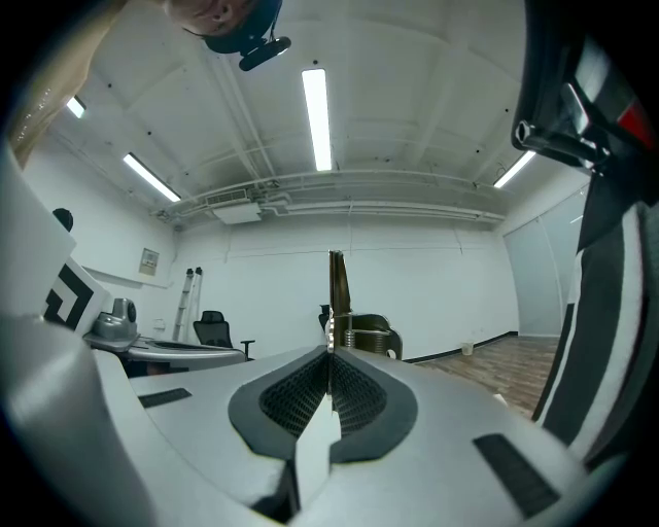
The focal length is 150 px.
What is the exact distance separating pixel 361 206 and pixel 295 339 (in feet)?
8.445

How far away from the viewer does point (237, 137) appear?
1.646 m

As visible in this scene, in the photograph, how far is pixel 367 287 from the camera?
2.681 metres

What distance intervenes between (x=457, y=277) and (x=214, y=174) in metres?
5.178

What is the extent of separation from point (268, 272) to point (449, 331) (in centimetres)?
364.9

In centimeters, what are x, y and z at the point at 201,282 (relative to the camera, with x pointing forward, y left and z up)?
(271.1, 269.0, -33.3)

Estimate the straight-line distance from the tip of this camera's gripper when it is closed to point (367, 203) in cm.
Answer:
271.1

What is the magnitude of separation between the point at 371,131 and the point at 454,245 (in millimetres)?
2835

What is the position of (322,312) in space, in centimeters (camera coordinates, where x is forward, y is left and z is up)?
(241.2, 10.6, -72.9)

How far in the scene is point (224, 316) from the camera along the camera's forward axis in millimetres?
2549

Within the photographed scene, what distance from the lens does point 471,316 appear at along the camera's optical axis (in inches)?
96.89

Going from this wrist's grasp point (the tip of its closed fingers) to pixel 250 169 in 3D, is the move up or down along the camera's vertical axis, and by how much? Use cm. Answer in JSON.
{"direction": "up", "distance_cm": 166.7}

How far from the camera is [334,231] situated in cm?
295.6

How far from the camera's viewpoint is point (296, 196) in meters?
2.797

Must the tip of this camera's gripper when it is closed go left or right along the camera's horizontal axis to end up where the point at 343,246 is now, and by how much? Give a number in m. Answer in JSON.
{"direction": "right", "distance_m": 0.267}

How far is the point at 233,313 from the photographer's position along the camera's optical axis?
2566mm

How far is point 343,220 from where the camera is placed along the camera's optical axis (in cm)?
301.6

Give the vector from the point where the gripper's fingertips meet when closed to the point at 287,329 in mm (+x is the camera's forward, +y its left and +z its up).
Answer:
(2399, 707, -1031)

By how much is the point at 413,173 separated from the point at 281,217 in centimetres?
253.3

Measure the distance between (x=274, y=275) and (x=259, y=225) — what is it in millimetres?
1118

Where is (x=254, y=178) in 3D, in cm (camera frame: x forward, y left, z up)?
(235.1, 130.5, 154.3)

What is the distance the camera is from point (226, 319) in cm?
253.6
